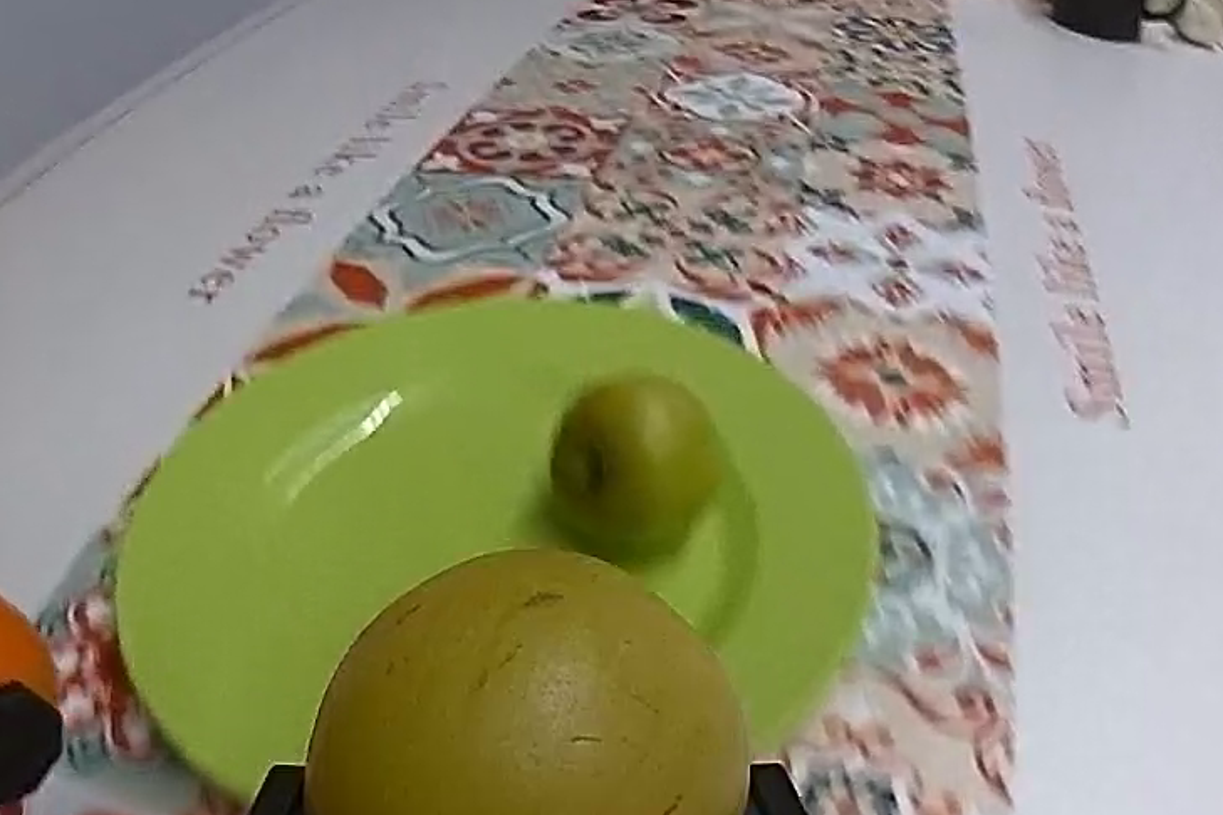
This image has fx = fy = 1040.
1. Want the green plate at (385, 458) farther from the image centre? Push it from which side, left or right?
right
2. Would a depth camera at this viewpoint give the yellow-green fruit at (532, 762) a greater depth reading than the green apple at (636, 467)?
no
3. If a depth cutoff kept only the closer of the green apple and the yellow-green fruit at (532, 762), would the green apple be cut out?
yes
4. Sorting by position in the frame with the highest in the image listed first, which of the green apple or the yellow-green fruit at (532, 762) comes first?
the green apple
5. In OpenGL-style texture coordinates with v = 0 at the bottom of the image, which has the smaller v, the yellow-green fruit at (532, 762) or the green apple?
the yellow-green fruit
